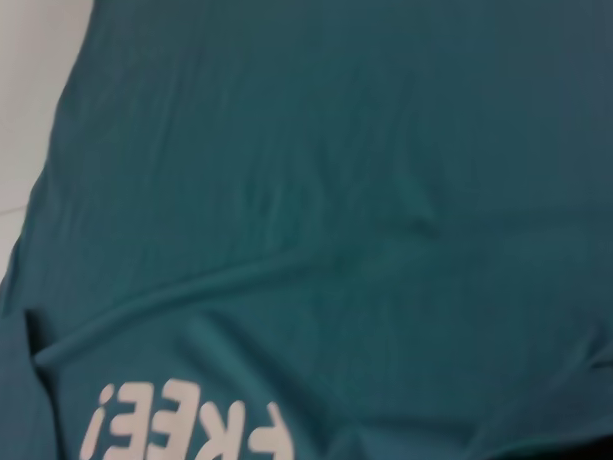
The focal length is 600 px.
- Estimate the distance from the camera to the shirt at pixel <333, 189>. (in inches) No need to be exact.
- 15 in, roughly.
- Figure out whether the point at <124, 394> or the point at <539, 332> is nearer the camera.
- That's the point at <539, 332>.
- does the point at <389, 312> sit closer to the lens than the point at <146, 334> does
- Yes.
- Is it the point at <473, 236> or the point at <368, 103> that's closer to the camera?
- The point at <473, 236> sits closer.
- Tell me how far into the scene the point at <267, 313> sits, measured from the camera. (in inches) No need to be exact.
- Looks like 15 in.
